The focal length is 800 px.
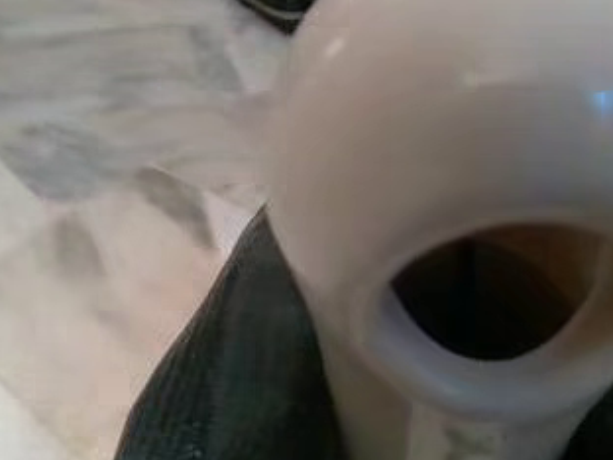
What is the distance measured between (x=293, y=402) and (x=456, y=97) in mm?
28

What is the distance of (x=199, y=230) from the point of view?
4.051 feet

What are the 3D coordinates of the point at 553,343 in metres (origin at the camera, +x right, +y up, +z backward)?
(0.018, -0.008, -0.058)

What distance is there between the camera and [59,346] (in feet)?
3.452

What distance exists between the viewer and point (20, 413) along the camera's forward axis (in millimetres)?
978

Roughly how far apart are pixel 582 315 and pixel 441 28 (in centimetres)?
2.3

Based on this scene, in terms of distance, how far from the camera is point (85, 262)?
45.80 inches

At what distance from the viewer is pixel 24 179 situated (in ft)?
4.195

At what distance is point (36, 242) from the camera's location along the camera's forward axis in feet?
3.882

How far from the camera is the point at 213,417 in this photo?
0.203 feet

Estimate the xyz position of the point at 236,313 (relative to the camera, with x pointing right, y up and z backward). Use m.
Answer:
(-0.006, -0.007, -0.068)

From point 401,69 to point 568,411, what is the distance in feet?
0.096

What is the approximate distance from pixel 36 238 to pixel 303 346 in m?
1.186

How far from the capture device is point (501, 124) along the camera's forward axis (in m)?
0.047

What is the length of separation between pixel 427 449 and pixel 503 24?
3.3 centimetres

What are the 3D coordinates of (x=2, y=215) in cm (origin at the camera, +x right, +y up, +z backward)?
(-44.9, 2.3, -121.8)

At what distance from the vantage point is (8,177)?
4.195 feet
